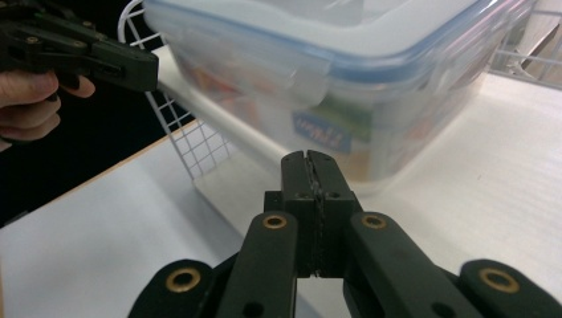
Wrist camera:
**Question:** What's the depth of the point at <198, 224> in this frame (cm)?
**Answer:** Close to 38.7 centimetres.

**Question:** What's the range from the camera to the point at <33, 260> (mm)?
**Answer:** Roughly 386 millimetres from the viewpoint.

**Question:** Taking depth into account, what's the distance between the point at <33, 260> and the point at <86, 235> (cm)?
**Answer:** Close to 6.9 centimetres.

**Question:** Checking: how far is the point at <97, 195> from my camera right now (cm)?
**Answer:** Approximately 45.6 centimetres.

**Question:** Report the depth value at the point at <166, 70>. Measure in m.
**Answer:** About 0.238 metres from the camera.

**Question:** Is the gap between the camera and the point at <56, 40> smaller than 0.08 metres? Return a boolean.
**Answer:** False

